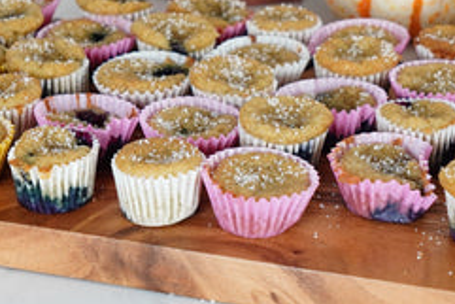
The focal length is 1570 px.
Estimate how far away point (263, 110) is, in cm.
71.3
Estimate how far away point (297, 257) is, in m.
0.639
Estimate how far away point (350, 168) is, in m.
0.667
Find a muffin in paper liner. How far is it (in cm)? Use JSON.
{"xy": [257, 208], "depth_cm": 64.2}
